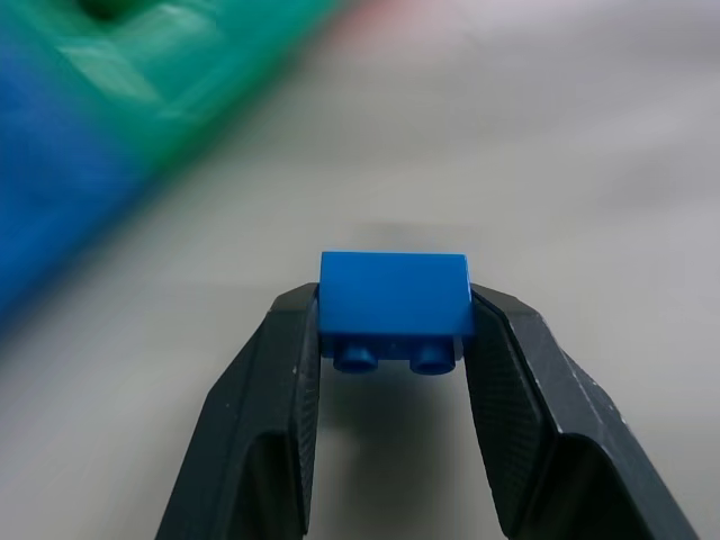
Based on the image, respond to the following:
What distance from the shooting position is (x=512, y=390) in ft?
0.226

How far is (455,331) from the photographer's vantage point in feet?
0.292

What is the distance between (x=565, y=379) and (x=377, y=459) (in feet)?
0.148

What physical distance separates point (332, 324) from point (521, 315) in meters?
0.036

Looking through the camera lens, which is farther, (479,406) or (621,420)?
(479,406)

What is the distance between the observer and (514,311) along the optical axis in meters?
0.079

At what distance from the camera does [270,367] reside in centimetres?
7.0

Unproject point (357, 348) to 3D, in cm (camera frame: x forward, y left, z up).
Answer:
(9.3, 0.0, -1.6)

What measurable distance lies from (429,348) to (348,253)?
0.027 m

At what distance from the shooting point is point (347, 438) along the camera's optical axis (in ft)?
0.311

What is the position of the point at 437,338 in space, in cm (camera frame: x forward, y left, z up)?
(9.0, -1.6, -1.4)

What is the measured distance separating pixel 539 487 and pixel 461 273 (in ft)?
0.146

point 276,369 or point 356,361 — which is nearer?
point 276,369

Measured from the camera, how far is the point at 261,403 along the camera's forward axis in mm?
65

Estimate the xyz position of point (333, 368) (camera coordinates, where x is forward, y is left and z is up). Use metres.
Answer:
(0.102, 0.006, -0.022)

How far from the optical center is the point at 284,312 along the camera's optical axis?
0.081 metres

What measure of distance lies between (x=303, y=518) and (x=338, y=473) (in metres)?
0.024

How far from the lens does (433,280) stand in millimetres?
94

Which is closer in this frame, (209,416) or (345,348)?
(209,416)

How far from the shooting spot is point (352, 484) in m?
0.091
